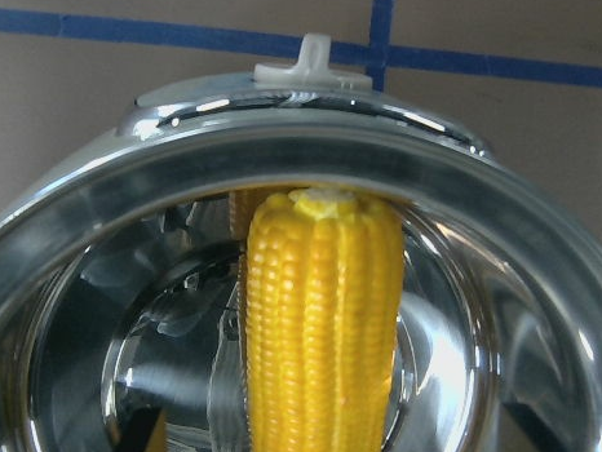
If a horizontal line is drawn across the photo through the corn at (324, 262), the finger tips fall below it.
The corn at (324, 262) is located 2 inches from the end effector's fingertips.
